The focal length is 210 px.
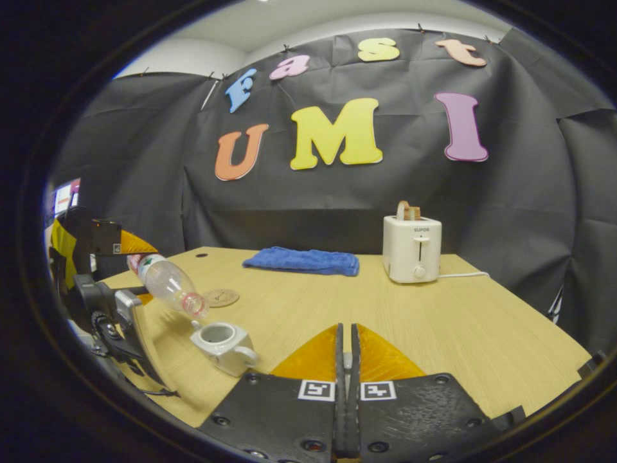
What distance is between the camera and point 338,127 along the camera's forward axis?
672mm

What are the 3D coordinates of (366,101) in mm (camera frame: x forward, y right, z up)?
(604, 183, 554)

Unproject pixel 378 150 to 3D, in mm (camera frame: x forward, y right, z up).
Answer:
(614, 222, 312)

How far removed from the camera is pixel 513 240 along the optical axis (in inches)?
16.48

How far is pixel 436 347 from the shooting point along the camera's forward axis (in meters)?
0.193

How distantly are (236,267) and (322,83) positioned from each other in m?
0.906

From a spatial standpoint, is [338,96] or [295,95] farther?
[295,95]

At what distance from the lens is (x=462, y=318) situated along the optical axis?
0.794ft

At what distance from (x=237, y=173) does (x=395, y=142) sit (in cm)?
69.5

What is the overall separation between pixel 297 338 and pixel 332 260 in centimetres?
37.4

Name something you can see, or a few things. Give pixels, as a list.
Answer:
- lidless teapot (220, 341)

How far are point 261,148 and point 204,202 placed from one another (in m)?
0.436

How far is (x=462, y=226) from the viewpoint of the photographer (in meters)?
0.529

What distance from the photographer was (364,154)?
63.9cm

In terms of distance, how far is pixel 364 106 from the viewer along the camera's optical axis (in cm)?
61.0

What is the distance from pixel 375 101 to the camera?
1.927ft

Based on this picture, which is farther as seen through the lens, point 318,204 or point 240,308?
point 318,204

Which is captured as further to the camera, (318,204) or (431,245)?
(318,204)
